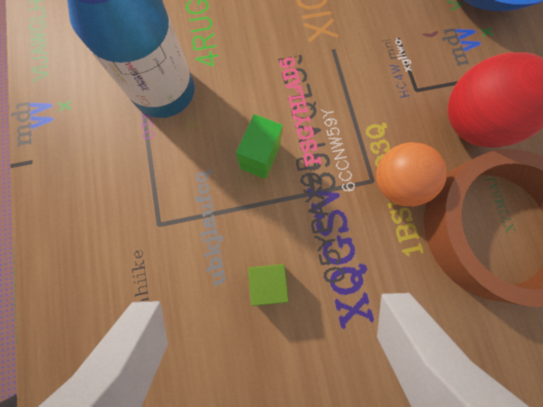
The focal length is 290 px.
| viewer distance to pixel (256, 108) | 21 centimetres |
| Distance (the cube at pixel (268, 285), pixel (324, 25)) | 20 centimetres |
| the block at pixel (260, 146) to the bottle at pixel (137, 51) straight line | 8 centimetres |
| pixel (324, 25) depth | 23 centimetres |
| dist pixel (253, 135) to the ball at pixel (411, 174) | 9 centimetres |
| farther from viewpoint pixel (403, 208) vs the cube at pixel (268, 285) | pixel (403, 208) |
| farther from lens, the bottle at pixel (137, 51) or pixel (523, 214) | pixel (523, 214) |
